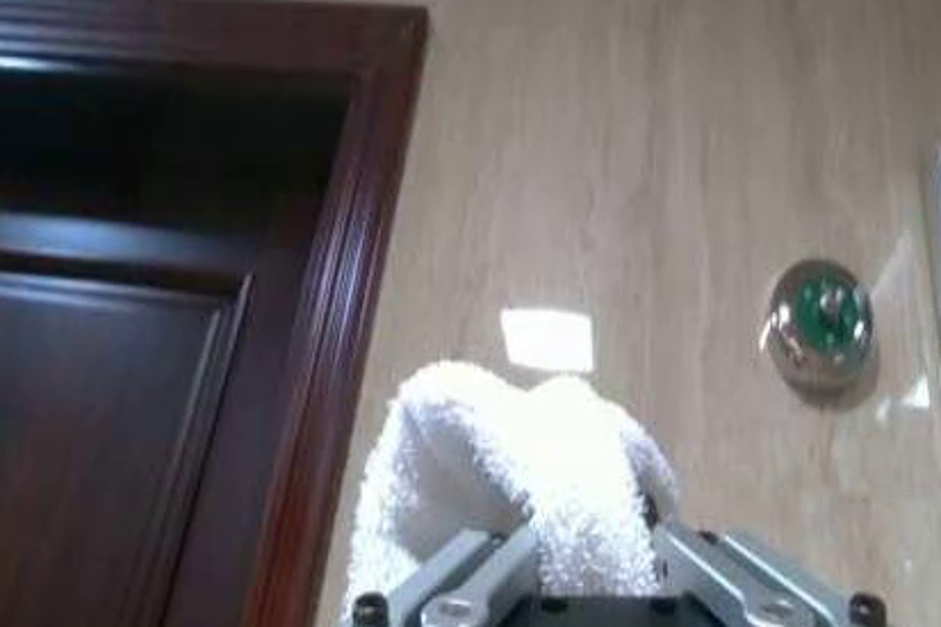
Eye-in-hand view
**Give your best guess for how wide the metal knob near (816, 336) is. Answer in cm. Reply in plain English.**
I'd say 9.0 centimetres.

